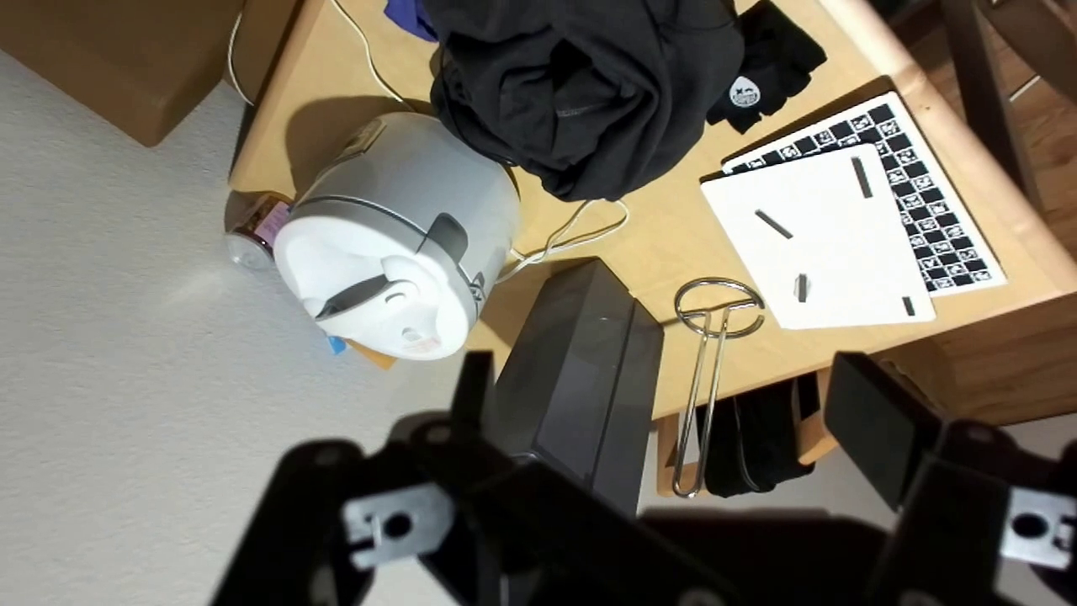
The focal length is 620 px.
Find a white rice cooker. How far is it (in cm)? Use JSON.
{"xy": [400, 226], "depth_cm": 68.2}
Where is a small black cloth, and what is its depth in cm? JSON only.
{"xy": [775, 63], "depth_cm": 60.2}
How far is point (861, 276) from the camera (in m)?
0.794
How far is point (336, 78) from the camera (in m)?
0.827
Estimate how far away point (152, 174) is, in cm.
101.3
